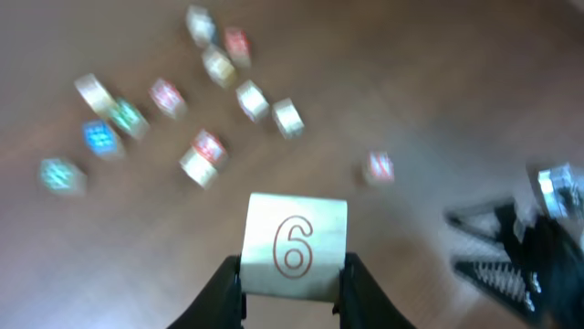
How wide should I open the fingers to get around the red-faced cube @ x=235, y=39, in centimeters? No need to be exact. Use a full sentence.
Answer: The real width of the red-faced cube @ x=235, y=39 is roughly 3 cm.
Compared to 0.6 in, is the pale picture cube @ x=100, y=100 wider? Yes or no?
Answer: Yes.
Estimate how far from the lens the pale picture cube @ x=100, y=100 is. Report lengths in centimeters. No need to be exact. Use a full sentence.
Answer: The distance from the camera to the pale picture cube @ x=100, y=100 is 42 cm.
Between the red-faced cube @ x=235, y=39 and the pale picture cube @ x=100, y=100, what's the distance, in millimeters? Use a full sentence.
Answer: A string stretched from the red-faced cube @ x=235, y=39 to the pale picture cube @ x=100, y=100 would measure 220 mm.
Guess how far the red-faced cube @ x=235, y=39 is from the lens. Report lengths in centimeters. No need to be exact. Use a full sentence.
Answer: The red-faced cube @ x=235, y=39 appears at a camera distance of 47 cm.
